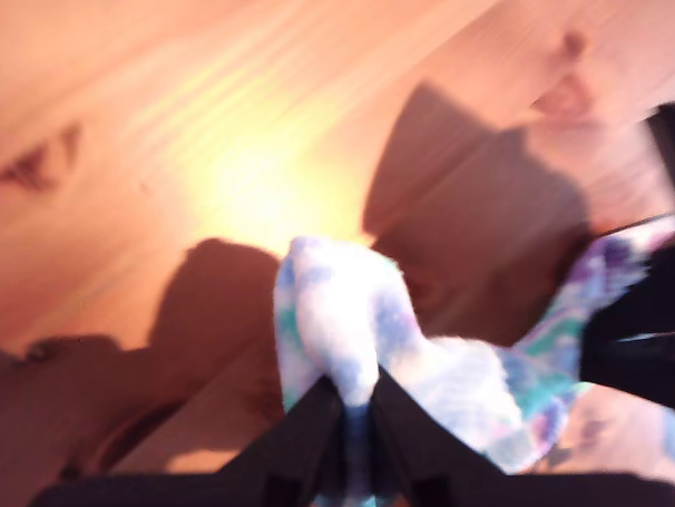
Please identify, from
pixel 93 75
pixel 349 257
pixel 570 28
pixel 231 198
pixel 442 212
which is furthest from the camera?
pixel 570 28

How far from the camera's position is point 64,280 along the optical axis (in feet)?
0.520

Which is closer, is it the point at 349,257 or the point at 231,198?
the point at 349,257

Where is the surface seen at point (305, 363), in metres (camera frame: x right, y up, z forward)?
(-0.008, -0.027, 0.121)

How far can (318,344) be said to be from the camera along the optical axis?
0.368ft

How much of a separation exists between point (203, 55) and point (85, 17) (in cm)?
3.5

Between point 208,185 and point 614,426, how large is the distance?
26.1 centimetres

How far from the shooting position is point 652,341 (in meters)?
0.213

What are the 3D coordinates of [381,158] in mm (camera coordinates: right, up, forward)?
(18, 38, 205)

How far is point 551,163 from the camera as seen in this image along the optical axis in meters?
0.248

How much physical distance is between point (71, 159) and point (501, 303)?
188mm

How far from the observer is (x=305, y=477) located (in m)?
0.076

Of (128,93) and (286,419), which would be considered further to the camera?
(128,93)

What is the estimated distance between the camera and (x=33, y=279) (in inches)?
6.10

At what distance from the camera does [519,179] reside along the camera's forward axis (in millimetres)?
240

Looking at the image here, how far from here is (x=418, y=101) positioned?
0.211 metres

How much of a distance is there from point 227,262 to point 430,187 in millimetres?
93

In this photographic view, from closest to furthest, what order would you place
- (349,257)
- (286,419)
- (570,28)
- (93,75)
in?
(286,419) < (349,257) < (93,75) < (570,28)

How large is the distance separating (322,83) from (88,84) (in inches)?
3.11

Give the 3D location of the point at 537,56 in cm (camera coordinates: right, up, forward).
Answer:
(9.3, 9.2, 23.8)

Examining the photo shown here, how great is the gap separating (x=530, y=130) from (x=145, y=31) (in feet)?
0.561

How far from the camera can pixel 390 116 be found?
206mm

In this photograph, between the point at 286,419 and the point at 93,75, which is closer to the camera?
the point at 286,419
